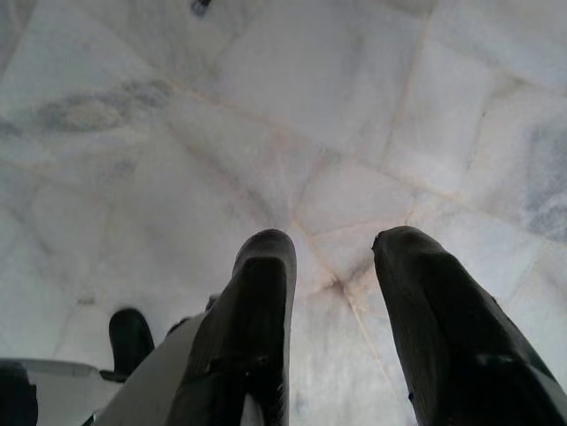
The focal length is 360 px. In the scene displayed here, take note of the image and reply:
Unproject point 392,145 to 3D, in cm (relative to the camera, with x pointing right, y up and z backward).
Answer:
(20.1, 11.7, -66.0)

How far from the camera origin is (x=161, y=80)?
2.246ft

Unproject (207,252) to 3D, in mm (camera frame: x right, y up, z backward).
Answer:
(-141, -81, -663)

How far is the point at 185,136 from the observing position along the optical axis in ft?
2.220

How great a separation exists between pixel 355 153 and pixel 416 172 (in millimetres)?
118

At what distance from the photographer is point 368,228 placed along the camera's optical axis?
65.3 cm

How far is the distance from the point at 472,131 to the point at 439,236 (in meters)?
0.204

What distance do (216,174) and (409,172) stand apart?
14.11 inches

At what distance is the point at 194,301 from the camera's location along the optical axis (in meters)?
0.660

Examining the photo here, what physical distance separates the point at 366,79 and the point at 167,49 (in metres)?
0.386

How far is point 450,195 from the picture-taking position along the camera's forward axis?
65.2 centimetres

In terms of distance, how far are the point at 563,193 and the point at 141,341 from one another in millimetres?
810

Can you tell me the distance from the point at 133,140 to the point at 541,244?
0.782 metres

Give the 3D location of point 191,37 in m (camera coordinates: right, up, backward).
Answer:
(-0.178, 0.331, -0.686)

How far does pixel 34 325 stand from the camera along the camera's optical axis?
674 millimetres

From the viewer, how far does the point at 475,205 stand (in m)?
0.650

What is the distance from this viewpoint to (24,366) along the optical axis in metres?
0.328

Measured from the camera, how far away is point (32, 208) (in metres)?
0.685
